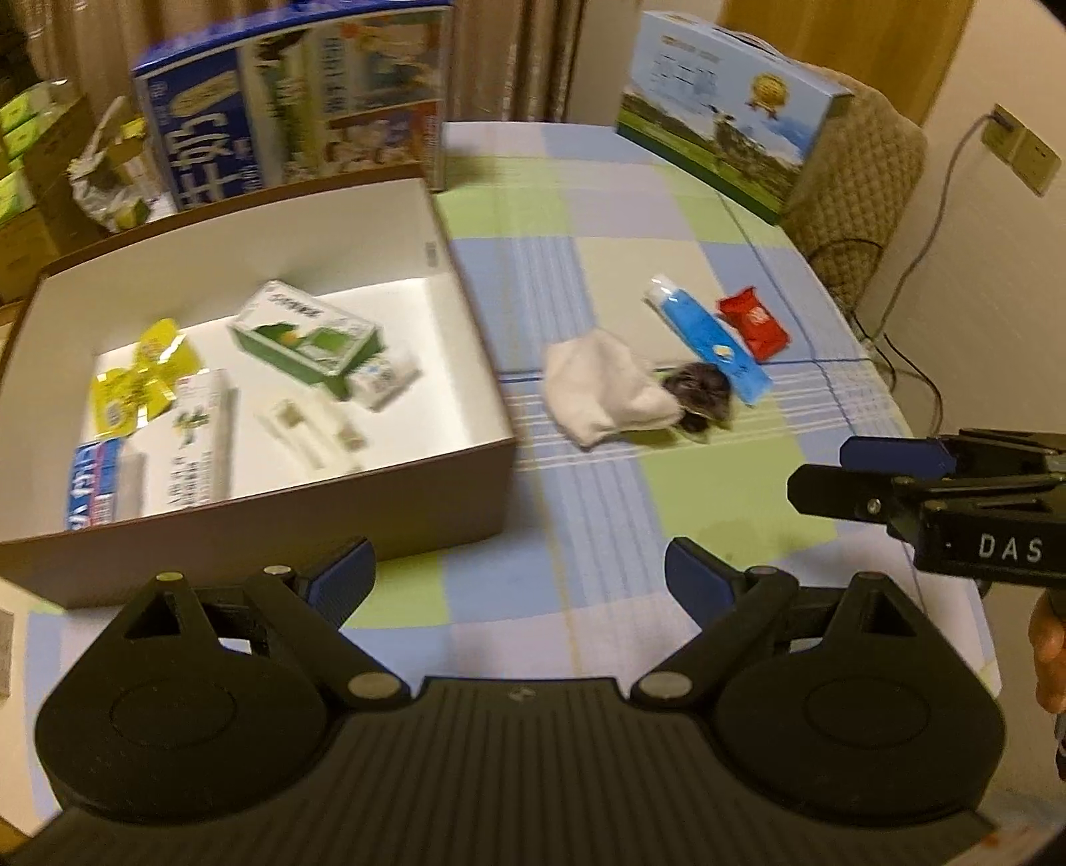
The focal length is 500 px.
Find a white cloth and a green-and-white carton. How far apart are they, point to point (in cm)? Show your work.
White cloth: at (601, 392), depth ≈ 34.0 cm
Green-and-white carton: at (312, 341), depth ≈ 34.0 cm
Offset in the image plane ≈ 21.2 cm
Depth offset = 34.0 - 34.0 = 0.0 cm
Total distance = sqrt(offset in the image plane^2 + depth offset^2) = sqrt(21.2^2 + 0.0^2) = 21.2 cm
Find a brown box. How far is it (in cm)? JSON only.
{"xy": [368, 232], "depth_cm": 36.7}
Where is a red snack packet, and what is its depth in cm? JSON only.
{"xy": [764, 335], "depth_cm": 41.7}
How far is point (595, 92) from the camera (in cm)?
112.5
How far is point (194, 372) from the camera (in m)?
0.341
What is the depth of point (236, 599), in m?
0.084
